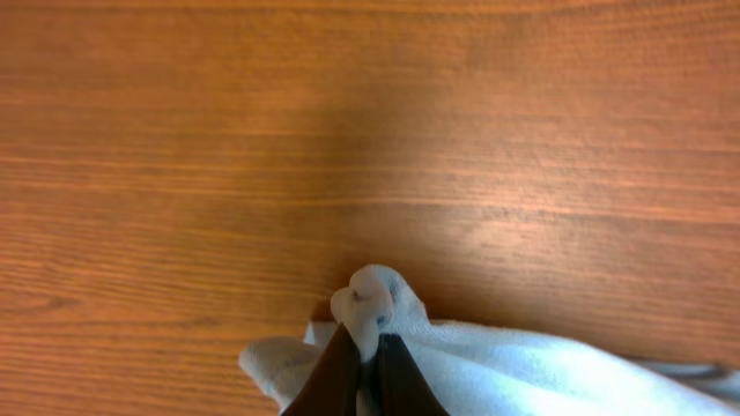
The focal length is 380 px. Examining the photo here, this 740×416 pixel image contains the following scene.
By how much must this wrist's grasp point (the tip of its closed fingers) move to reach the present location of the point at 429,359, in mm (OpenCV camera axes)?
(31, 45, 99)

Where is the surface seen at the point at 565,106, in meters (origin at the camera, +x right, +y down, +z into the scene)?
(0.117, -0.061, 0.225)

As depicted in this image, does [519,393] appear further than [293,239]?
No

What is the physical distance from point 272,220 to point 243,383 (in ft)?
0.357

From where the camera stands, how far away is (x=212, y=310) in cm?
24.8

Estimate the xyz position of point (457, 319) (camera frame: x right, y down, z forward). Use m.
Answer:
(0.053, 0.068, 0.231)

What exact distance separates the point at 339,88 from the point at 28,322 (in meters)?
0.272

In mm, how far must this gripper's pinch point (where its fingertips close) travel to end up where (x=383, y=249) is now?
141

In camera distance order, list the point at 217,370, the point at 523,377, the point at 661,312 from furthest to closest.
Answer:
the point at 217,370
the point at 661,312
the point at 523,377

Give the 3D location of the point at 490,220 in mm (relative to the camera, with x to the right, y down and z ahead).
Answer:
(73, 7, 229)

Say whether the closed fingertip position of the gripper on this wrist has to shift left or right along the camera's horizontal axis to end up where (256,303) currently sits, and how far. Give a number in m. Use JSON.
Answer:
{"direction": "left", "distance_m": 0.074}

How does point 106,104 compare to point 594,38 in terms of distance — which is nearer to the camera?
point 594,38

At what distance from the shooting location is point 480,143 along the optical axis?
0.755 ft

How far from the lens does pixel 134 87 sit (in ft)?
0.836

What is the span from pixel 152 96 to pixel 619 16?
30.1 cm

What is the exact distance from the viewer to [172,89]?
0.826ft

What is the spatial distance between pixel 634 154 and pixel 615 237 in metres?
0.050

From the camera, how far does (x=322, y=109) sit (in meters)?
0.241

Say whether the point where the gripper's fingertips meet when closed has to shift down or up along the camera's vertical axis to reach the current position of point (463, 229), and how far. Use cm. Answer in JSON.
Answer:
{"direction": "up", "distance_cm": 2.1}

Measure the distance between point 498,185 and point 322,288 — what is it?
12.7 cm

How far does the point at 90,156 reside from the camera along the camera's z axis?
0.846 feet

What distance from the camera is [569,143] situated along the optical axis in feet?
0.736

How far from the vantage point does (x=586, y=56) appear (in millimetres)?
223

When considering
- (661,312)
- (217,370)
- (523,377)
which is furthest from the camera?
(217,370)

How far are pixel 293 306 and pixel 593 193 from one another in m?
0.198

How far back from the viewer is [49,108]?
26.2 centimetres
